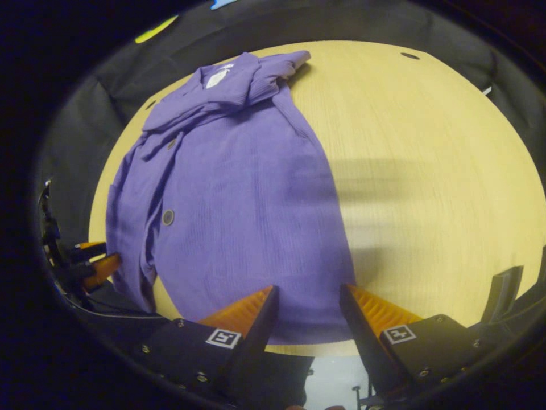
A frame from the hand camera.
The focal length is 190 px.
Distance of pixel (x=391, y=240) from the lens (centimeters)? Just the number.
=> 12.0
Camera-to-garment located at (x=238, y=188) range (centimeters)? Just the number.
=> 17.5
How far does pixel (x=294, y=308) lie from the point of view of this shot (centimeters)? Just the number.
=> 12.5
How far is the garment located at (x=238, y=188) to pixel (x=391, y=240) (centimeters)? Just the number.
=> 14.7
Give me the range from the camera to pixel (x=195, y=116). Report lengths in centimeters. Just the number.
=> 21.0
How far does the camera sit from pixel (x=298, y=184) (centimeters)? Just the number.
=> 15.6
How far off is pixel (x=239, y=131) from pixel (x=195, y=116) (centimeters)? Just the number.
=> 8.2
is pixel (x=239, y=131) closer than 10 centimetres to the camera
Return a boolean.
=> false
